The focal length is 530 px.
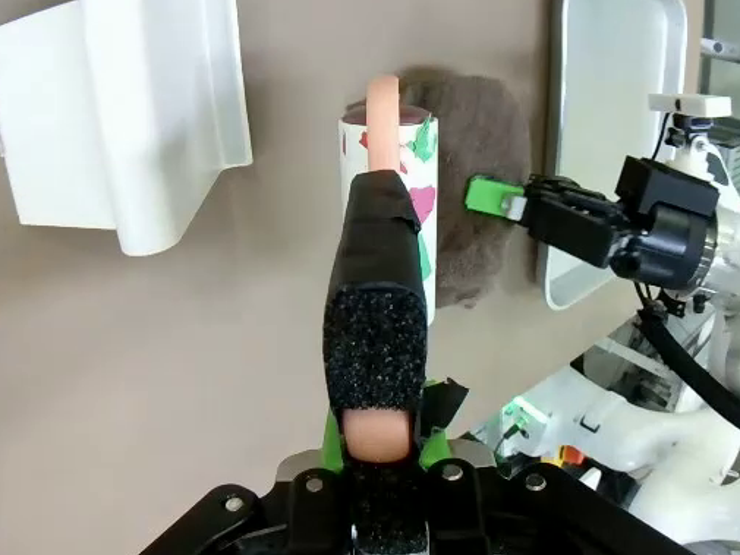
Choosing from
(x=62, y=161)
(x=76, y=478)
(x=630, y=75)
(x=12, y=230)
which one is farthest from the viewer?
(x=630, y=75)

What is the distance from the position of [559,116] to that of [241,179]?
30.4cm

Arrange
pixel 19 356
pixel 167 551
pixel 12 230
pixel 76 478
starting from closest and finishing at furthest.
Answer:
1. pixel 167 551
2. pixel 12 230
3. pixel 19 356
4. pixel 76 478

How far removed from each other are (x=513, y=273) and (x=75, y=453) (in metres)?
0.43

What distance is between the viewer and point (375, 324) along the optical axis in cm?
10.0

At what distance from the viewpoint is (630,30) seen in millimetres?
517

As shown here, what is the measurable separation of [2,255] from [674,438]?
885 millimetres

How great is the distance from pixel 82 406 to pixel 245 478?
0.512 feet

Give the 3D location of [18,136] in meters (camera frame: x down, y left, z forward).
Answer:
(-0.068, 0.170, 0.210)

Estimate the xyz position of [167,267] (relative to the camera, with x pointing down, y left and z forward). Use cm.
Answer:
(-0.6, 12.1, 30.1)

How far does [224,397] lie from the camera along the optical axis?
36.0cm

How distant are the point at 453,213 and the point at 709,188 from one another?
18.0 centimetres

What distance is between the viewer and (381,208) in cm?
13.5

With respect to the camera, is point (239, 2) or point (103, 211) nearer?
point (103, 211)

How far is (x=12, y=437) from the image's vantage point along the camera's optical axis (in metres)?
0.27

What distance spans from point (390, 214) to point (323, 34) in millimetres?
226

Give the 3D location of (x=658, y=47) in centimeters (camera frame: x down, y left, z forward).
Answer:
(-30.1, -37.1, 57.1)

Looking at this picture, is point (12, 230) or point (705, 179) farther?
point (705, 179)

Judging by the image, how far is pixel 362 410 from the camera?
108mm

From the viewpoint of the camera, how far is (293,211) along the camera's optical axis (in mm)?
342

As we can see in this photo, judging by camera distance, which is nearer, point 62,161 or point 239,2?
point 62,161

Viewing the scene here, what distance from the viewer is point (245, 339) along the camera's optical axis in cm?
35.4

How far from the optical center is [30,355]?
0.26 m
